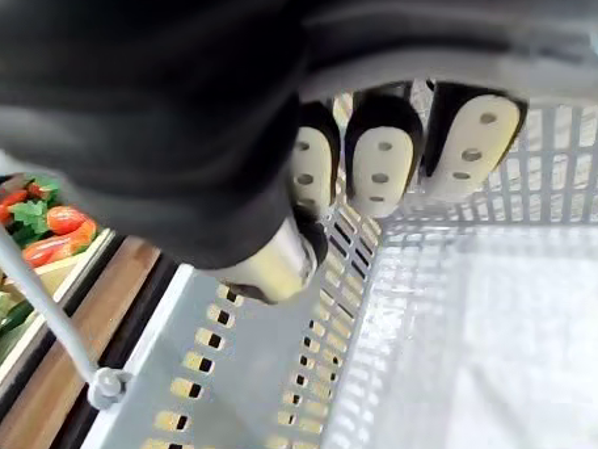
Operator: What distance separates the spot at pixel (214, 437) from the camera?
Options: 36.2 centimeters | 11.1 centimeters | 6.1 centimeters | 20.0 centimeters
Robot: 20.0 centimeters
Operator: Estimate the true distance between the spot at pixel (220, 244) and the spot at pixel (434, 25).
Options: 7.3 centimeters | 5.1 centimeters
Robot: 5.1 centimeters
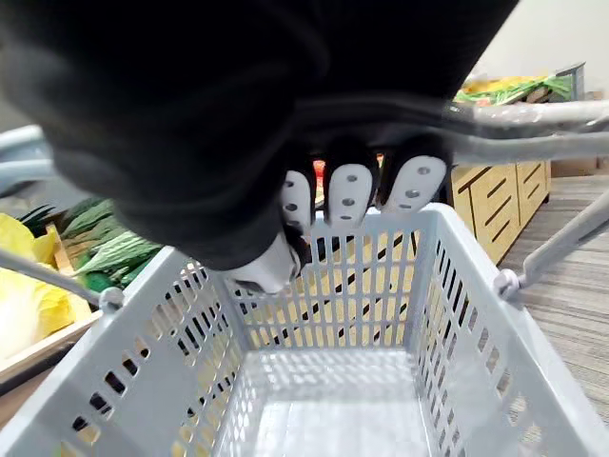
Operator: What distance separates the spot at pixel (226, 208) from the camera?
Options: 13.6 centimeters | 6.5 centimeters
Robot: 6.5 centimeters
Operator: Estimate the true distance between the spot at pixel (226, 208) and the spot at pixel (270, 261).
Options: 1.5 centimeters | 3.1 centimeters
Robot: 3.1 centimeters
